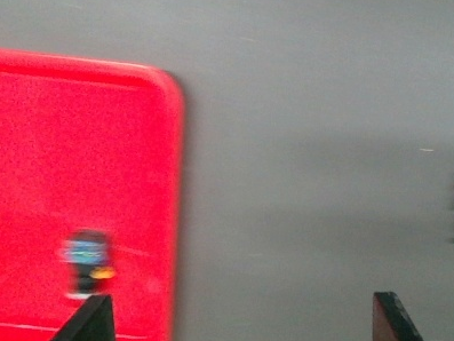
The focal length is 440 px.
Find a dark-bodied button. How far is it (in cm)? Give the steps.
Location: (86, 260)
Edges: (71, 266), (110, 260)
Size in the image = sqrt((110 - 71)^2 + (266 - 260)^2) = 39 px
Real size: about 3.8 cm
Distance from the camera = focal length * real size / size in the image = 440 * 3.8 / 39 = 42.9 cm
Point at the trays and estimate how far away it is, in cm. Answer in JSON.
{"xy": [46, 184], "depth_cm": 45.7}
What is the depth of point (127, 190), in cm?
45.6
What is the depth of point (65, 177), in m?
0.455
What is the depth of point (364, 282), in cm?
48.2
